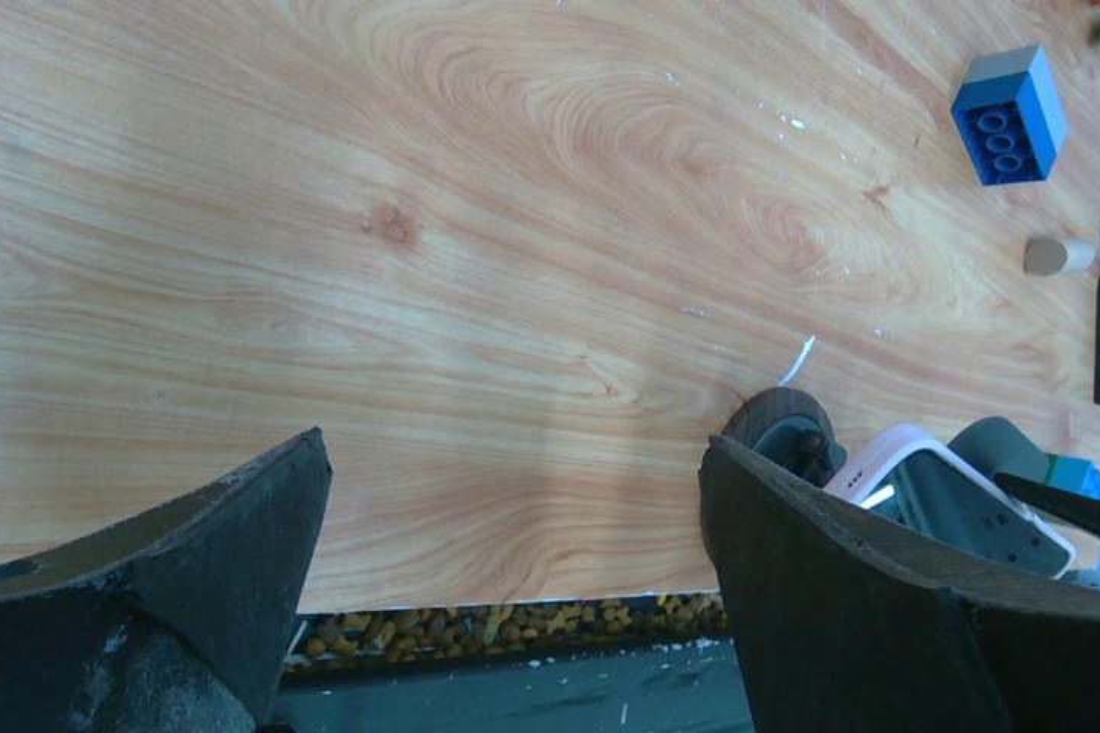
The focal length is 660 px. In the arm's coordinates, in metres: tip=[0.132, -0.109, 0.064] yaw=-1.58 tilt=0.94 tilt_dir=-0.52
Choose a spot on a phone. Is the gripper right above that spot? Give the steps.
Phone: pixel (905, 480)
Going straight down, the gripper lands at: (402, 411)
Error right in the image ≈ 0.125 m
Error up in the image ≈ -0.019 m
Image right, in the arm's axes = (cos(yaw), sin(yaw)) = (cos(-1.58), sin(-1.58)) = (-0.009, -1.000)
Image up, in the arm's axes = (-sin(yaw), cos(yaw)) = (1.000, -0.009)
Move = error right × image right + error up × image up = 0.125 × (-0.009, -1.000) + (-0.019) × (1.000, -0.009) = (-0.020, -0.125) m
Goal = tip + move = (0.132, -0.109) + (-0.020, -0.125) = (0.112, -0.234) m
Length of the move = √((-0.020)² + (-0.125)²) = 0.127 m
Lined up (within 0.02 m)? 0.127 ≥ 0.02, so no
